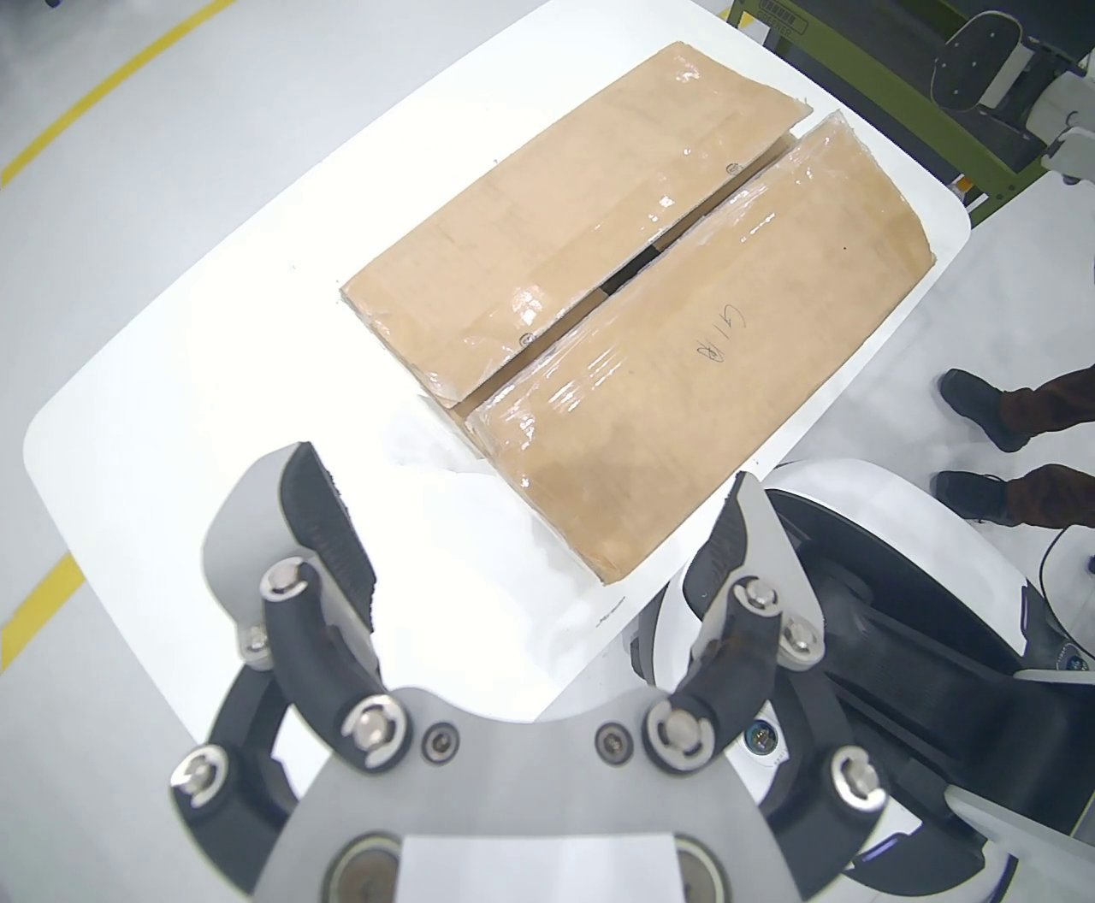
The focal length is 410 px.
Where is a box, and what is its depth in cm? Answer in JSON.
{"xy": [671, 346], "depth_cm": 22.9}
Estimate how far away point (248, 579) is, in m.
0.071
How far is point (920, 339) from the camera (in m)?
1.057
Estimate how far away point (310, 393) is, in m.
0.409
